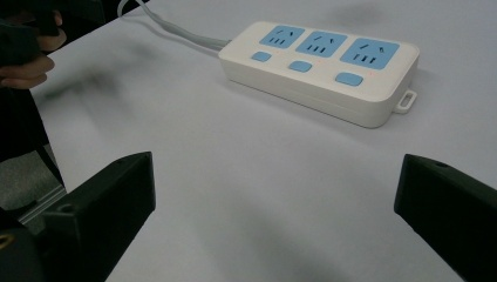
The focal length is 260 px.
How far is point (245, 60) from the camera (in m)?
0.236
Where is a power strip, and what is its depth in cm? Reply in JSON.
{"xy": [321, 66], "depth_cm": 20.3}
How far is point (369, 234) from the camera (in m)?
0.144
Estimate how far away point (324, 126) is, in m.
0.201
